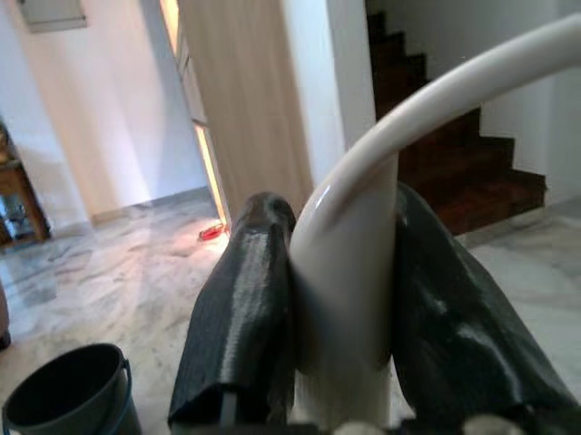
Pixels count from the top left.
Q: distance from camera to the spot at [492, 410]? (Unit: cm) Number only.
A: 8.7
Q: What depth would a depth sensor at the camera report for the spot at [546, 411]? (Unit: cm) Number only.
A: 8.5
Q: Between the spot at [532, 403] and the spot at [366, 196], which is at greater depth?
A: spot at [532, 403]
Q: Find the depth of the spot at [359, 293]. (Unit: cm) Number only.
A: 6.6
